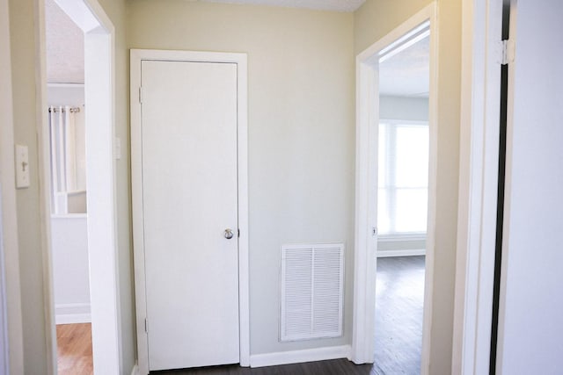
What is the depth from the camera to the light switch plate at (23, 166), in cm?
89.0
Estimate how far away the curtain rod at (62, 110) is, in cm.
427.7
